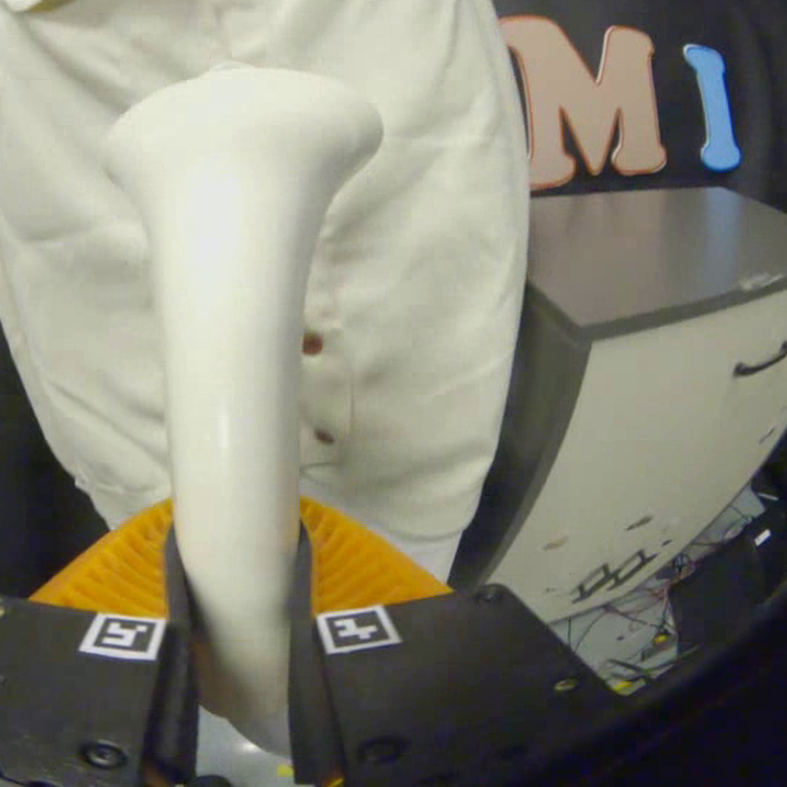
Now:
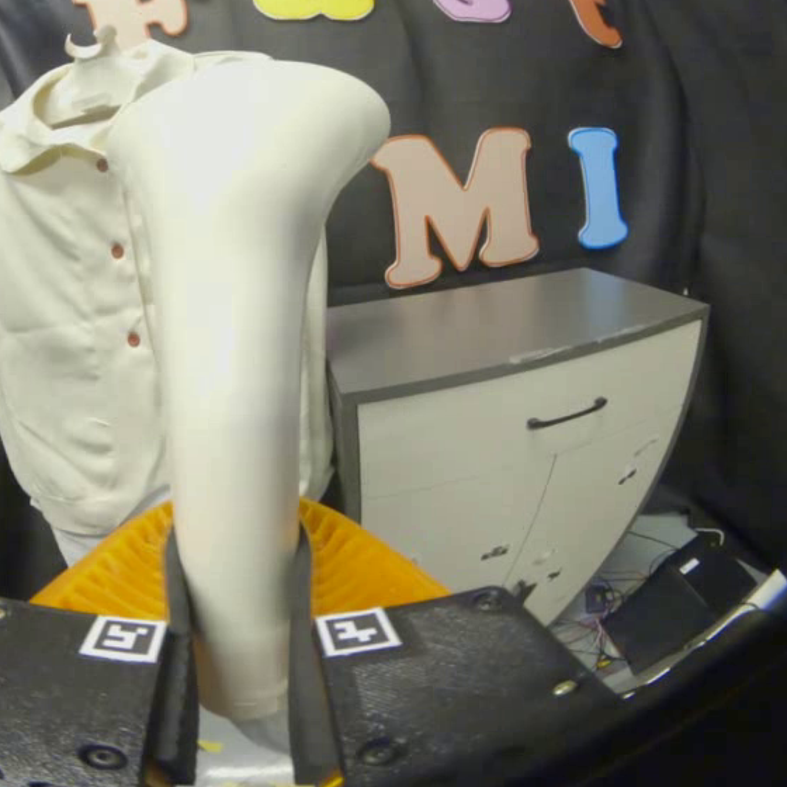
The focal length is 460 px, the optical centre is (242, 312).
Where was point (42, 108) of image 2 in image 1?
out of view
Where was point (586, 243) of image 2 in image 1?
[707, 163]
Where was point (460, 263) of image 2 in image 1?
[593, 166]
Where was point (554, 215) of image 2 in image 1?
[678, 128]
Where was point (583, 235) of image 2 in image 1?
[705, 154]
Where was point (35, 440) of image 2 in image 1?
[78, 409]
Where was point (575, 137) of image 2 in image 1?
[689, 52]
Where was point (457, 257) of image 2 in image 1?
[591, 159]
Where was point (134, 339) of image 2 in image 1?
hidden
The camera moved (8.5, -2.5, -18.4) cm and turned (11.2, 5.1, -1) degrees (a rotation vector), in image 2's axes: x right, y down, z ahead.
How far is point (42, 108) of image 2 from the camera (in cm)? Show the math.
In image 1: out of view, so can't triangulate
Estimated depth ≈ 44.8 cm
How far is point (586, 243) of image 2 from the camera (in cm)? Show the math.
In image 1: (707, 163)
Lens distortion: too large to triangulate
Estimated depth ≈ 77.3 cm
